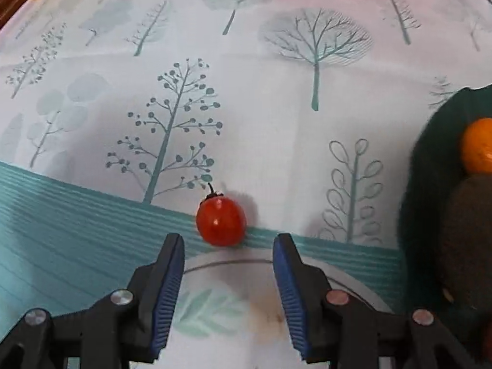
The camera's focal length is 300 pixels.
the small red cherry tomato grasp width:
2.9 cm
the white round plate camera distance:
14.1 cm
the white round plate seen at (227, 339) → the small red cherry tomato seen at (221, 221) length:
6.7 cm
